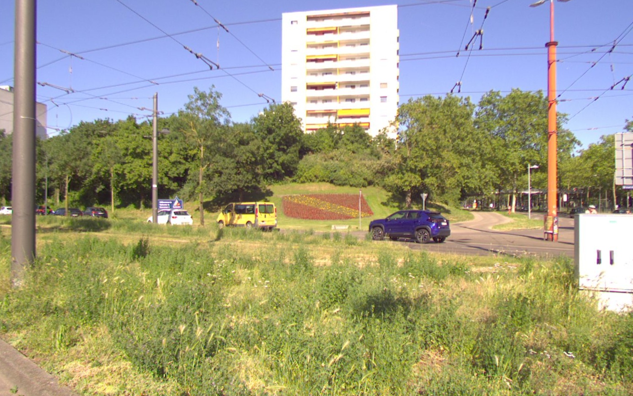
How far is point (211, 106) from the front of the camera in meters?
24.4

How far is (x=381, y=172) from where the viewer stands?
176ft

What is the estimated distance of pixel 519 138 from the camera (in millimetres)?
70358

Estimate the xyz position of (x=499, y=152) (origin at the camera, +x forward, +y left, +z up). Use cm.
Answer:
(7156, -2844, 692)

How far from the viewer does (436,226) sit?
821 inches

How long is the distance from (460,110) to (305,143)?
32.1 meters

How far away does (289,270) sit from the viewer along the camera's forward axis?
855cm

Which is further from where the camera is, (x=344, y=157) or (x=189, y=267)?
(x=344, y=157)

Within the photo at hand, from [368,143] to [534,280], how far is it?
58057 millimetres

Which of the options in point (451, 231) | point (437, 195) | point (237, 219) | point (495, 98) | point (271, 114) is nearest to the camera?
point (451, 231)

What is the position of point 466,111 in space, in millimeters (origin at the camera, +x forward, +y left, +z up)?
(74181, -24293, 13618)

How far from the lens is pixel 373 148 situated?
59494 mm

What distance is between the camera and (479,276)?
9.62 m

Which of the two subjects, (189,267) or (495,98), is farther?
(495,98)

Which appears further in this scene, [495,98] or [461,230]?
[495,98]

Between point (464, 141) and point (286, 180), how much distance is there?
1292 inches

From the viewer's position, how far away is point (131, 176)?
50.3 metres

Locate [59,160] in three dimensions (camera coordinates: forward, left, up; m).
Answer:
(37.63, 21.45, 3.03)

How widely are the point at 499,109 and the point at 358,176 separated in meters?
32.0

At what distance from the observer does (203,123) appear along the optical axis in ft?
79.9

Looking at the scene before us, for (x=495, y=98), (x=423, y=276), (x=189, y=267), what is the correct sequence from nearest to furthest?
(x=189, y=267) < (x=423, y=276) < (x=495, y=98)

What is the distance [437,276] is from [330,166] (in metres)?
45.4

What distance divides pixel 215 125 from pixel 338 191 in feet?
94.1
